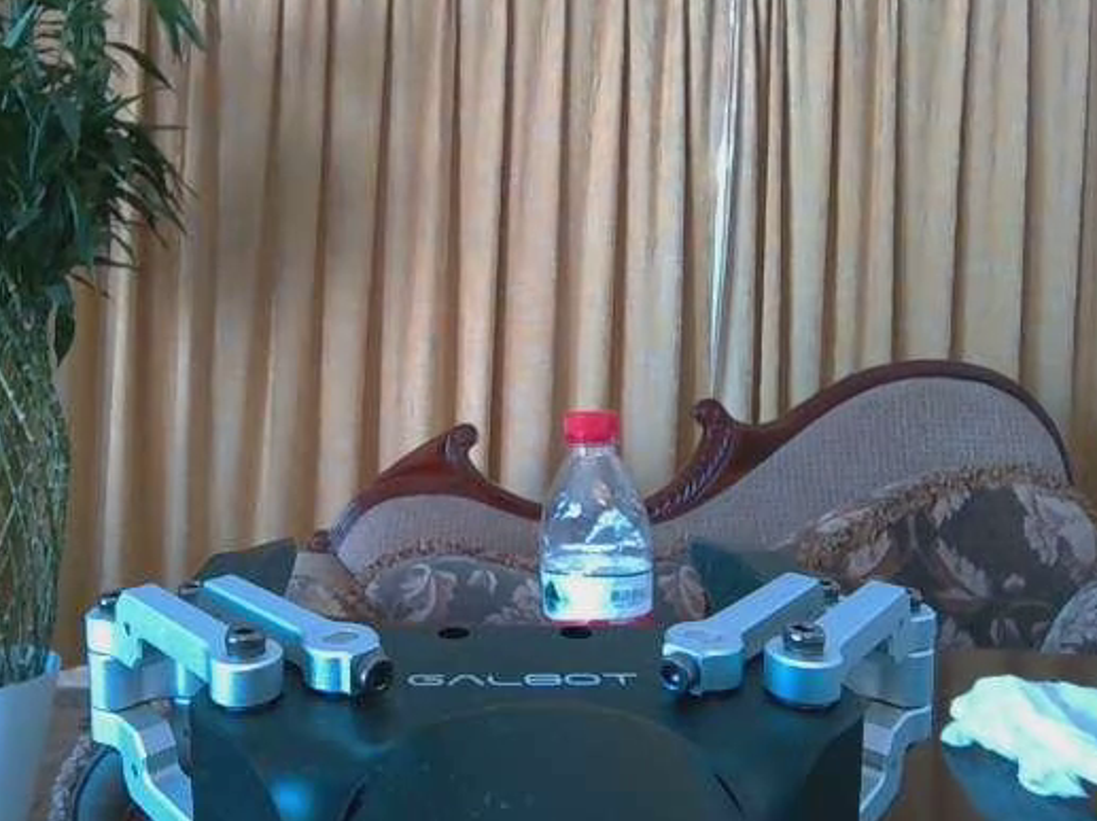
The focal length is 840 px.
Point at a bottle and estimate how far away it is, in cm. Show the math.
Position in the image: (595, 531)
Endpoints: (542, 518), (648, 518)
Span in the image = 648 - 542 = 106 px
Actual span ~ 6.2 cm
Depth = focal length * actual span / span in the image = 840 * 6.2 / 106 = 49.1 cm
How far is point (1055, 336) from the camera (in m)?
2.422
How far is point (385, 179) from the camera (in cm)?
248.1
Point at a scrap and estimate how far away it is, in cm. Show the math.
Position in the image: (1045, 728)
Endpoints: (1029, 790), (1042, 683)
Span in the image = sqrt((1042 - 1029)**2 + (790 - 683)**2) = 108 px
Actual span ~ 6.7 cm
Depth = focal length * actual span / span in the image = 840 * 6.7 / 108 = 52.1 cm
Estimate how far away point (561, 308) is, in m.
2.456
